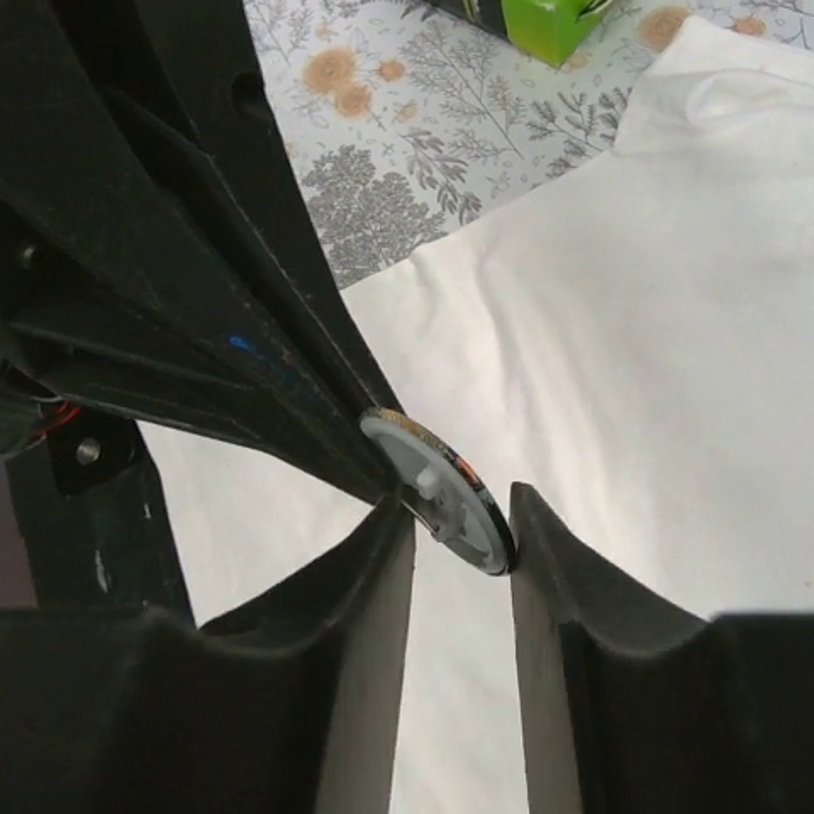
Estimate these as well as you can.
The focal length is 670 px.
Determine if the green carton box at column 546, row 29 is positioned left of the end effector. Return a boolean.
false
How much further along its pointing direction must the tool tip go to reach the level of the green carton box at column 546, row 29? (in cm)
approximately 41.9 centimetres
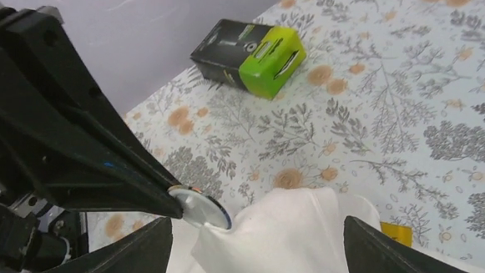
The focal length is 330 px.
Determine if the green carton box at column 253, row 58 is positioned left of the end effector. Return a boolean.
true
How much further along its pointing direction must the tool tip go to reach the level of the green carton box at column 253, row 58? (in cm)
approximately 38.4 centimetres
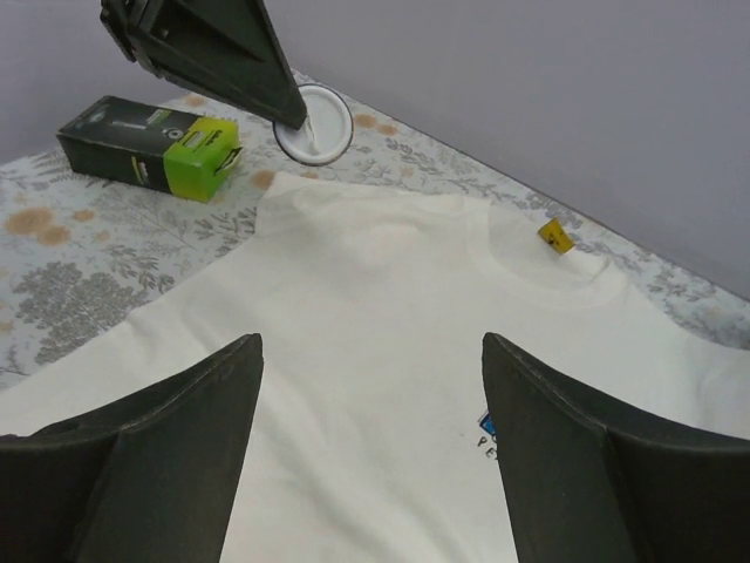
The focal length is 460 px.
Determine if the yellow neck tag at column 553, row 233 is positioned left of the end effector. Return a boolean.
false
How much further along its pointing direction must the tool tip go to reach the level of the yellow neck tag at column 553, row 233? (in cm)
approximately 29.3 centimetres
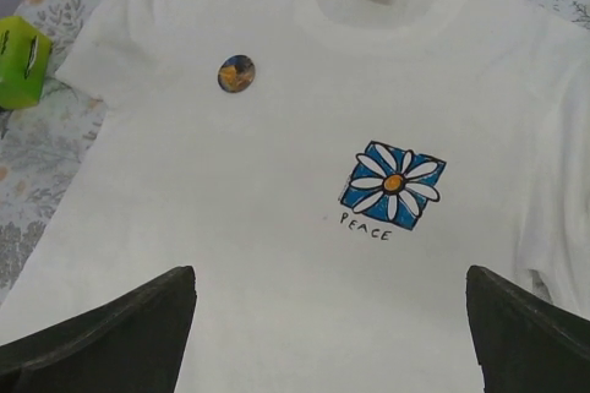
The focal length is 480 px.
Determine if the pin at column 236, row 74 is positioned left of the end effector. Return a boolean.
true
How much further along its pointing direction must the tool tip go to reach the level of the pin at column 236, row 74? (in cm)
approximately 36.8 centimetres
